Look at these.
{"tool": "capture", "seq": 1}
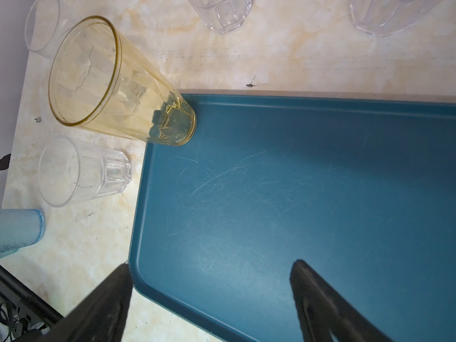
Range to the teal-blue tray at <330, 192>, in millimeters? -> Approximately 214 mm.
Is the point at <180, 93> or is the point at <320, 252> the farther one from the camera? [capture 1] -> The point at <180, 93>.
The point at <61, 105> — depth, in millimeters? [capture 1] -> It's 153 mm away.
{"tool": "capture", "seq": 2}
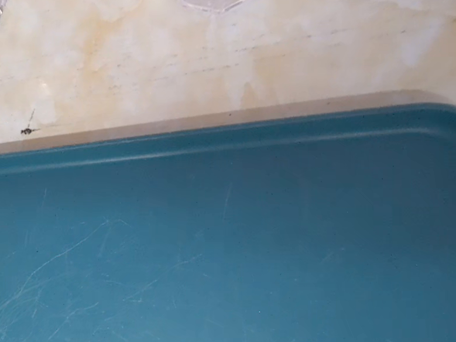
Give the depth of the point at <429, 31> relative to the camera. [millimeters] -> Close to 243 mm.
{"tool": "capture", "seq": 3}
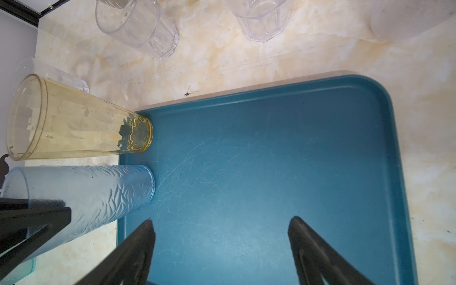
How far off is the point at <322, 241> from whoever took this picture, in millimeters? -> I'd estimate 75 mm.
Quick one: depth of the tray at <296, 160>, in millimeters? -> It's 194 mm away.
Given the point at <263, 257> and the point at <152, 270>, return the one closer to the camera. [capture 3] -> The point at <263, 257> is nearer the lens.
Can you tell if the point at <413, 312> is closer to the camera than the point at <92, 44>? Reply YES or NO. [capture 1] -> NO
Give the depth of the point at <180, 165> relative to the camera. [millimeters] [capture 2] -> The point at <180, 165> sits about 231 mm away.
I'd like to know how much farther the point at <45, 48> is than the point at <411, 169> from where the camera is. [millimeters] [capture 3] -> I'd say 306 mm.
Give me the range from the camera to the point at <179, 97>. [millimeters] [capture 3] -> 272 mm or so.
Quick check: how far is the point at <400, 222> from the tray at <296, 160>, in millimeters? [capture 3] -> That's roughly 104 mm.
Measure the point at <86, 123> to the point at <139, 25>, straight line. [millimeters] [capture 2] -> I'd say 65 mm.
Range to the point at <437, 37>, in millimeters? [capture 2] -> 242 mm from the camera.
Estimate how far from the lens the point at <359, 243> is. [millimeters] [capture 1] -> That's 205 mm.
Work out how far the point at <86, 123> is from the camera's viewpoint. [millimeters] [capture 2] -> About 244 mm.
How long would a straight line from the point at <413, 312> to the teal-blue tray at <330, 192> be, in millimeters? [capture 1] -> About 117 mm, straight-line.
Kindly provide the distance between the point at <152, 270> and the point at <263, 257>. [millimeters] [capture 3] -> Looks like 186 mm.
